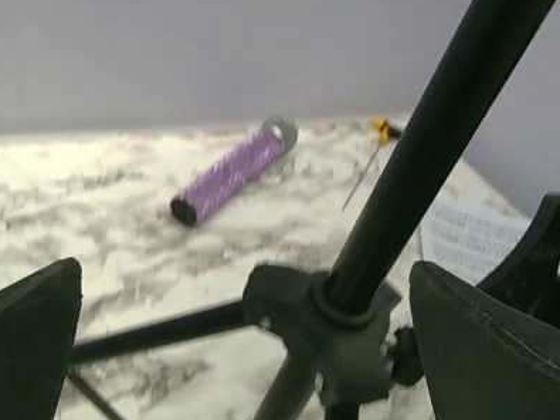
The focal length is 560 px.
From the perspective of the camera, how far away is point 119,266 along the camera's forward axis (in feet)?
1.710

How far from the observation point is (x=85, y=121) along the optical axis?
658 millimetres

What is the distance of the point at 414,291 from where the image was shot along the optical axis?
0.481 ft

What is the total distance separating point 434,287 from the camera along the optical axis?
0.129 metres

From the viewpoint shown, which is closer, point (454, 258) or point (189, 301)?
point (189, 301)

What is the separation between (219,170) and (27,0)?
0.844 feet

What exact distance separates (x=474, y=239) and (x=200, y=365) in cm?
42.7

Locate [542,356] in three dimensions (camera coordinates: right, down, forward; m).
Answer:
(0.039, 0.022, 0.084)

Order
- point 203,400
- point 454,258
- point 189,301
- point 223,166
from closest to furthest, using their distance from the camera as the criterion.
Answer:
point 203,400 → point 189,301 → point 223,166 → point 454,258

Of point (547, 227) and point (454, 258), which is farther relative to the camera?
point (454, 258)

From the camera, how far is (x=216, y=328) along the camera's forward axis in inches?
9.09

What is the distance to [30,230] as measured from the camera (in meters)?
0.521

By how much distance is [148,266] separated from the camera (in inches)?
20.94

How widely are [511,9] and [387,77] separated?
0.776m

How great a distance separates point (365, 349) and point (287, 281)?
0.039 m

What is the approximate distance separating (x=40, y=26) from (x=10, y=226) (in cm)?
20.8

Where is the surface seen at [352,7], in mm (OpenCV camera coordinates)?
(98, -275, 754)

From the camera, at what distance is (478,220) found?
774 mm

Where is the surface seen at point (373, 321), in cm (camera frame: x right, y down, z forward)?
(3.6, 4.3, 21.4)

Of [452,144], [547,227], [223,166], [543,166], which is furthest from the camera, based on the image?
[543,166]

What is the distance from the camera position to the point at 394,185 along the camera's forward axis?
174 millimetres

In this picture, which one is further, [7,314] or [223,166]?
[223,166]

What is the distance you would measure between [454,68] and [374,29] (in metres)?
0.696
